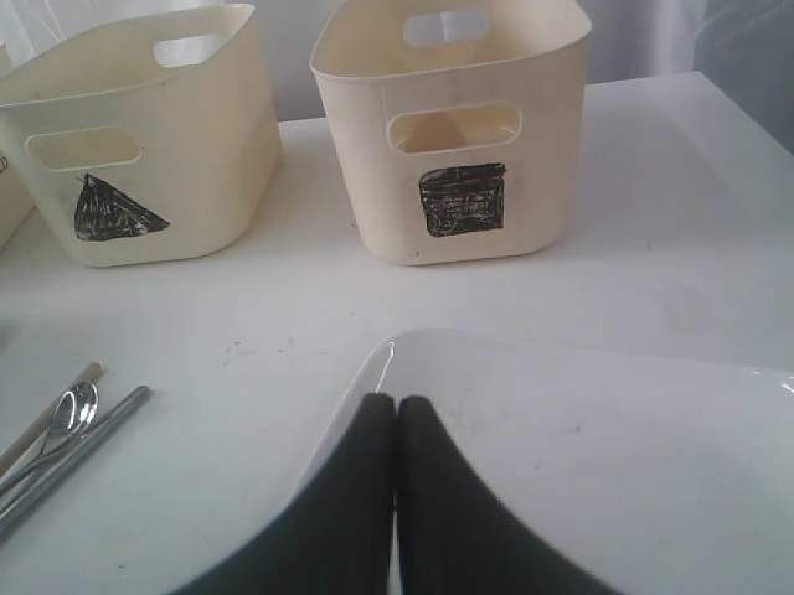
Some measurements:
- How far off are the gripper fingertips from the white plate near (597, 433)?
- 234 mm
